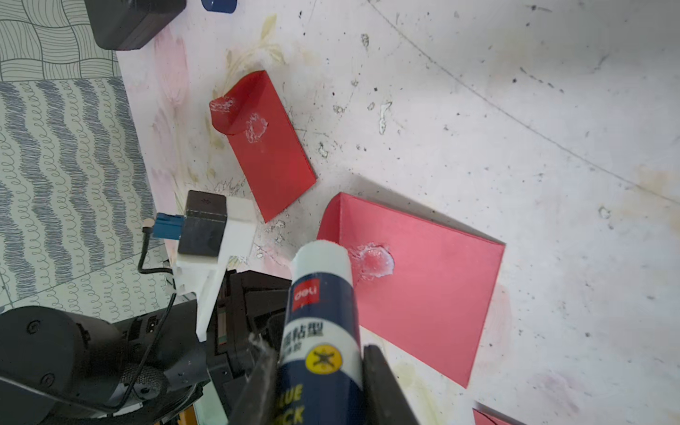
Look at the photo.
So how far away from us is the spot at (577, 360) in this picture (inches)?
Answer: 7.3
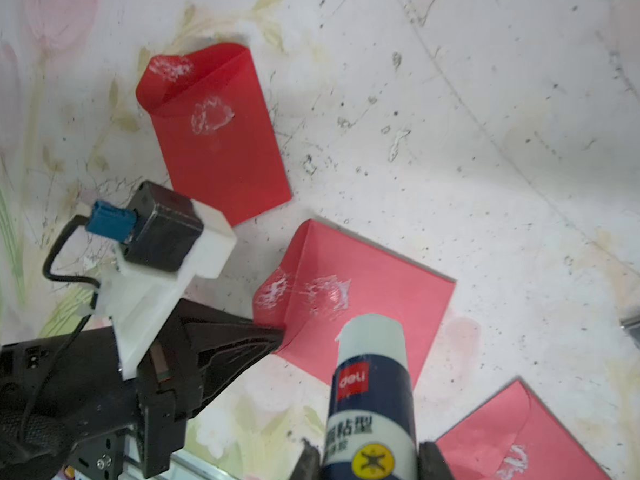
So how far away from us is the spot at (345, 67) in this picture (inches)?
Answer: 9.9
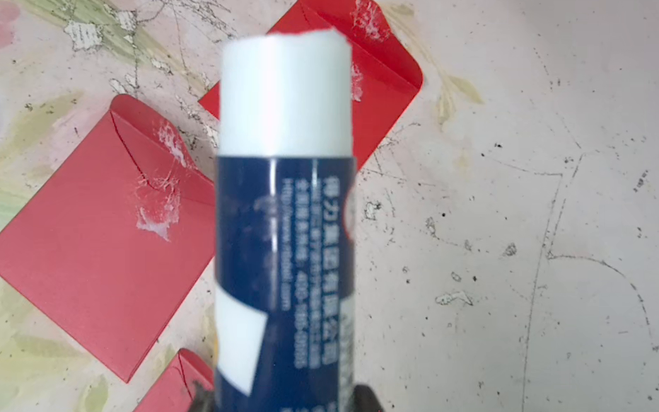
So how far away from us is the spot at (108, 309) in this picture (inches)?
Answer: 10.3
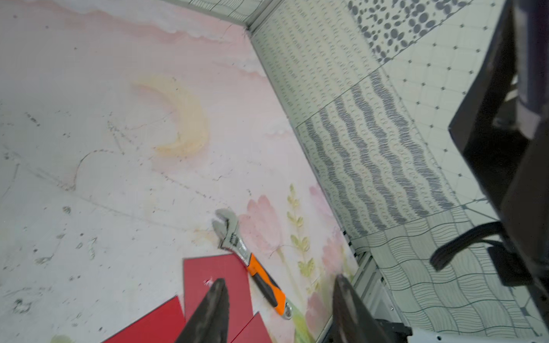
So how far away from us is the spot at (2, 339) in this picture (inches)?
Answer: 9.6
